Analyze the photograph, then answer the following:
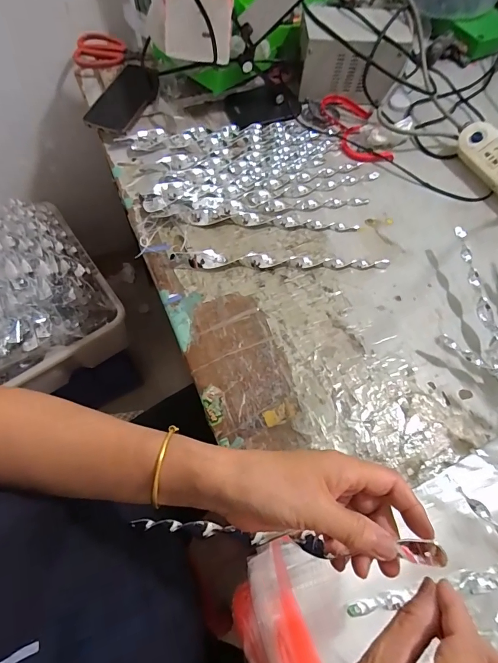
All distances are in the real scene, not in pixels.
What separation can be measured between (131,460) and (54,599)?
10.7 cm

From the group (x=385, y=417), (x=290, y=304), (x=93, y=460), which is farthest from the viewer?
(x=290, y=304)

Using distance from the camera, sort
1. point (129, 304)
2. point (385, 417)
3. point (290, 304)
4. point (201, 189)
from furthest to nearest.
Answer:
point (129, 304)
point (201, 189)
point (290, 304)
point (385, 417)

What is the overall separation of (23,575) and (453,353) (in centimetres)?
47.5

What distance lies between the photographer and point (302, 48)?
1.970 ft

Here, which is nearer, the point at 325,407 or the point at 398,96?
the point at 325,407

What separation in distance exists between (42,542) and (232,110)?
0.636m

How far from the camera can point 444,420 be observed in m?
0.435

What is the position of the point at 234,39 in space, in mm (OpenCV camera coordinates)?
(-22, -429, 568)

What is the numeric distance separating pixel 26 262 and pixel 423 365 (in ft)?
2.196

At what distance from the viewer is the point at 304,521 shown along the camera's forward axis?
0.234m

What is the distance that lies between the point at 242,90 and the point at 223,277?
0.365 m

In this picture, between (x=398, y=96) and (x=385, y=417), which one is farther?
(x=398, y=96)

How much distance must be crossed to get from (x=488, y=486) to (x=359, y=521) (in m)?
0.237

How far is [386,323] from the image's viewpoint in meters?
0.490

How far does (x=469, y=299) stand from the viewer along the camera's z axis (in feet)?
1.662

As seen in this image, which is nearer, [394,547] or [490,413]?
[394,547]

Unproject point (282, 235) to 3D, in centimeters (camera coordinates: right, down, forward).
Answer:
(4.7, -13.5, 54.0)

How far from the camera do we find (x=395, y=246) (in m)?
0.541

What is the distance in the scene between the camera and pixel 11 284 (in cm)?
65.5

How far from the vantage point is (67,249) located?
80.2cm

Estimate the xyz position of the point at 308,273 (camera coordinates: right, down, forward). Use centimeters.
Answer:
(8.0, -7.8, 51.6)

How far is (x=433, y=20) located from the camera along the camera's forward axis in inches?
27.24
